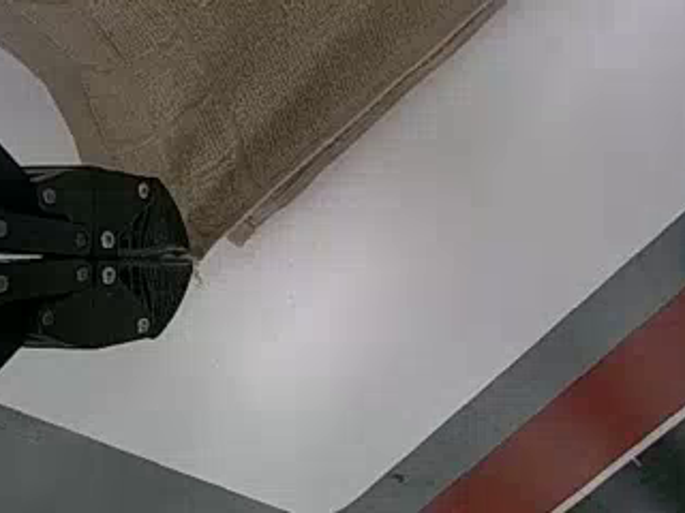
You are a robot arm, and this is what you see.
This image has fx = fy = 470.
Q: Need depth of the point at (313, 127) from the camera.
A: About 24.4 centimeters.
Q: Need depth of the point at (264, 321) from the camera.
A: About 31.3 centimeters.
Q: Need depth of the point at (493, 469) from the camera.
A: About 205.2 centimeters.
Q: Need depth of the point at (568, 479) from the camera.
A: About 233.5 centimeters.
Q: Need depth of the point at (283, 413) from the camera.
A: About 35.8 centimeters.
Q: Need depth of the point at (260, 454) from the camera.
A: About 37.2 centimeters.
